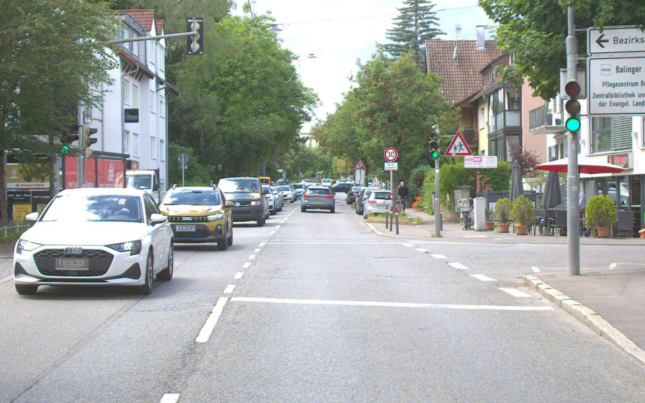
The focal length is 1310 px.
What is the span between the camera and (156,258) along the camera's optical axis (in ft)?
57.7

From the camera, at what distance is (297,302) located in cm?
1697

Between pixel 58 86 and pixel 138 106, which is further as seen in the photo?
pixel 138 106

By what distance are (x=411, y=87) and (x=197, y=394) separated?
47.4 meters

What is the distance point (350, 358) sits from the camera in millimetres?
11728

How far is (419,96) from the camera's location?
55.1m

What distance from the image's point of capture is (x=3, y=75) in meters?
28.0

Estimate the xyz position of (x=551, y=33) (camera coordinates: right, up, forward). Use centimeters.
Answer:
(401, 291, 2292)

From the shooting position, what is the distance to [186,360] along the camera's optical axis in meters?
11.3

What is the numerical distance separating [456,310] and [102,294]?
475 centimetres

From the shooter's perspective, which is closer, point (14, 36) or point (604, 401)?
point (604, 401)

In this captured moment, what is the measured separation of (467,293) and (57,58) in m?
12.6

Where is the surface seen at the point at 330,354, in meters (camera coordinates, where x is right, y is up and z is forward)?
(0.08, -1.39, 12.02)

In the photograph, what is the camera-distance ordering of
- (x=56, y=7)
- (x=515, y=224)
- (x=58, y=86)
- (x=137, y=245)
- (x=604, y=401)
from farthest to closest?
(x=515, y=224) → (x=58, y=86) → (x=56, y=7) → (x=137, y=245) → (x=604, y=401)

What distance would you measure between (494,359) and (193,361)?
2.76 m

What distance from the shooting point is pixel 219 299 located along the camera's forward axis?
17.2 metres

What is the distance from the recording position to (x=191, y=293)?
1794 centimetres

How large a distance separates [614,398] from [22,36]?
20144mm

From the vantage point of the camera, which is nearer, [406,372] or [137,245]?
[406,372]

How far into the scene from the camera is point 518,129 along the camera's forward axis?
6874 centimetres

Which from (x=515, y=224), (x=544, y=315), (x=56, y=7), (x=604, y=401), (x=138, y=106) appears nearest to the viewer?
(x=604, y=401)

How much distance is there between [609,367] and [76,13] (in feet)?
66.1

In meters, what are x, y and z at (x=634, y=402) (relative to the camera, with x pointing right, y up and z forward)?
(2.35, -1.51, 9.89)
